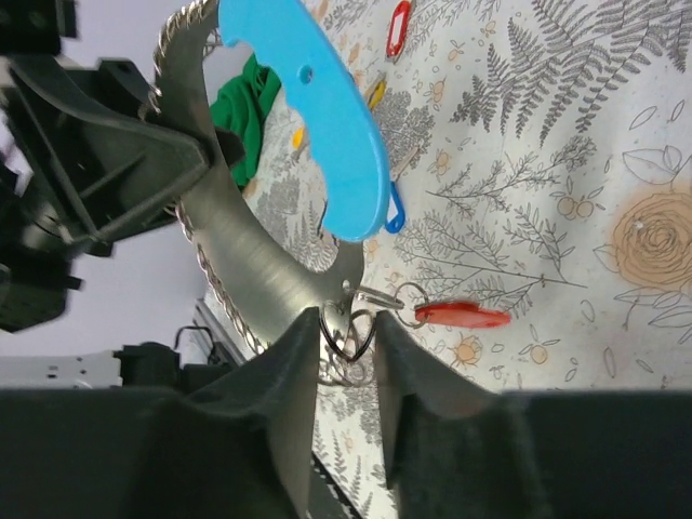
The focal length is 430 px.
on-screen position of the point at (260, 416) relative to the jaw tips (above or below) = below
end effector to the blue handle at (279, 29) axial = 7.7 cm
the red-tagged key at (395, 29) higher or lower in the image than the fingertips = higher
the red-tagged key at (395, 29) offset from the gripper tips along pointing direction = 31.5 cm
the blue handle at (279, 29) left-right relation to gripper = left
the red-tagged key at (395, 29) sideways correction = 3.9 cm to the right
